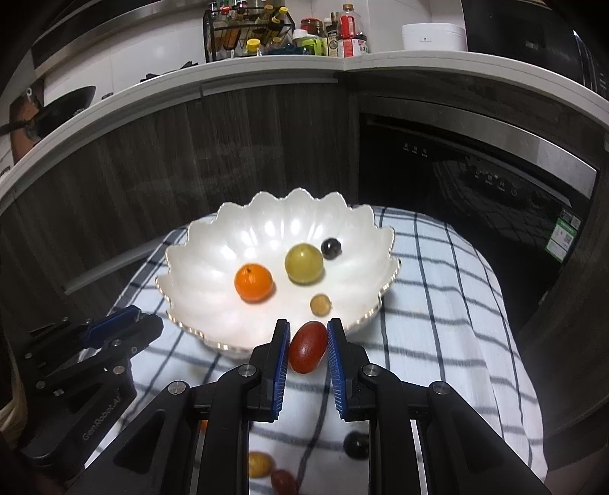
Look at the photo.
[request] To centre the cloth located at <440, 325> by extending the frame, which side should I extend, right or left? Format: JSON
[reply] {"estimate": "right"}
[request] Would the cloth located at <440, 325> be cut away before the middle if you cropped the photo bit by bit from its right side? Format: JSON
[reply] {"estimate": "yes"}
